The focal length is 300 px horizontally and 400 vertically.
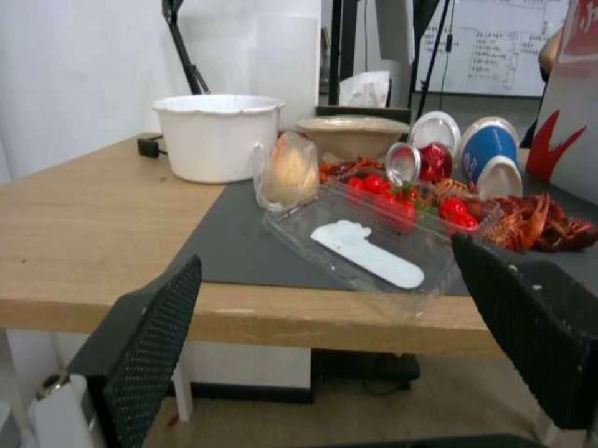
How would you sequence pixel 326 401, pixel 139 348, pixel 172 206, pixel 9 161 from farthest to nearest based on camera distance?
pixel 326 401
pixel 9 161
pixel 172 206
pixel 139 348

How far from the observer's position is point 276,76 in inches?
29.47

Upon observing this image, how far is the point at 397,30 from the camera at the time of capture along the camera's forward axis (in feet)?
4.204

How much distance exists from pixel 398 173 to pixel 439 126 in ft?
0.485

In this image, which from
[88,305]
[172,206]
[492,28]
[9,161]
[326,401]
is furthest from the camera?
[492,28]

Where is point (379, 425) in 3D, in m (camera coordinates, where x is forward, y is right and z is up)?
(1.048, 0.269, -0.508)

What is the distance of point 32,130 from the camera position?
2.737 feet

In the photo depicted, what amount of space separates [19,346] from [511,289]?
49.27 inches

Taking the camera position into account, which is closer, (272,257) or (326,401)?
(272,257)

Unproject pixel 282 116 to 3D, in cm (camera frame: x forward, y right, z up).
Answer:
(77.9, -4.9, 22.1)

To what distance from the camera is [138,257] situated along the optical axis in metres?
0.290

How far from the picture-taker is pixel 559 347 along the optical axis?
71 millimetres

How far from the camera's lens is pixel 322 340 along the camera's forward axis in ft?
0.758

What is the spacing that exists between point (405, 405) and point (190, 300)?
3.899 ft

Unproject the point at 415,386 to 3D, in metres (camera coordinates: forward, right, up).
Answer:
(1.184, 0.443, -0.457)

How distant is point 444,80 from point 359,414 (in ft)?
7.225

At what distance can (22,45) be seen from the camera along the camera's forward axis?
773mm

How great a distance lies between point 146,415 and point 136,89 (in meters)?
0.887

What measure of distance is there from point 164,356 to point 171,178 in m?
0.463

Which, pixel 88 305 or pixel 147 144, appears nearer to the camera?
pixel 88 305

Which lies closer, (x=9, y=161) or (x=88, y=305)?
(x=88, y=305)

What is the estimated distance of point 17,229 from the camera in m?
0.329

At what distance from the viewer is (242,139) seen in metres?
0.459
